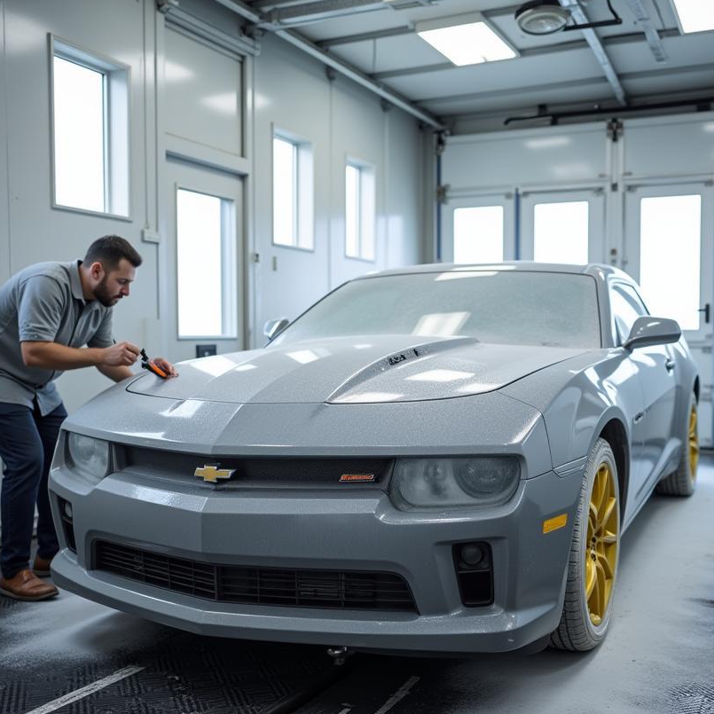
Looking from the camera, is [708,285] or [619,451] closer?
[619,451]

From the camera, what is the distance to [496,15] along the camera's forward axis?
6.45 metres

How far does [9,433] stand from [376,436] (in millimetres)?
1877

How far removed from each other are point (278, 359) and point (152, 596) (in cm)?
82

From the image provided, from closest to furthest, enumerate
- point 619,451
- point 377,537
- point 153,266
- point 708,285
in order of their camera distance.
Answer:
1. point 377,537
2. point 619,451
3. point 153,266
4. point 708,285

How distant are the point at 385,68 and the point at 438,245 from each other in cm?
219

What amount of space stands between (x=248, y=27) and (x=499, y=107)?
353 cm

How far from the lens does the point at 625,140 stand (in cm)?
842

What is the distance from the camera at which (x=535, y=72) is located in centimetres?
783

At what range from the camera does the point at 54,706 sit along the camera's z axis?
228cm

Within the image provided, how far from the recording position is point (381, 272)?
389 cm

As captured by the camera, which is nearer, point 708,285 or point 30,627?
point 30,627

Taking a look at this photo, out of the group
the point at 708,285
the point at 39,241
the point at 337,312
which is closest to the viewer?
the point at 337,312

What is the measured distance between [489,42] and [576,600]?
18.8 ft

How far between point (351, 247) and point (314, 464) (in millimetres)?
6286

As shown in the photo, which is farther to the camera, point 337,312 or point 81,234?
point 81,234

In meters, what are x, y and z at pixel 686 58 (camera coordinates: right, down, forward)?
(2.91, -2.65, 7.39)

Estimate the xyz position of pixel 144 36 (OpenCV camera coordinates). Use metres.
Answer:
(-1.33, -2.00, 5.38)

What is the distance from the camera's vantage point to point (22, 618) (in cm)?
306

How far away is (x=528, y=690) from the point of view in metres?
2.31

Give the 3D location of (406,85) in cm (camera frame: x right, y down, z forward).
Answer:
(49, -266, 830)

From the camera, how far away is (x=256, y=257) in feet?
21.5

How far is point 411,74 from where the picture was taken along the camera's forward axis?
7972 mm
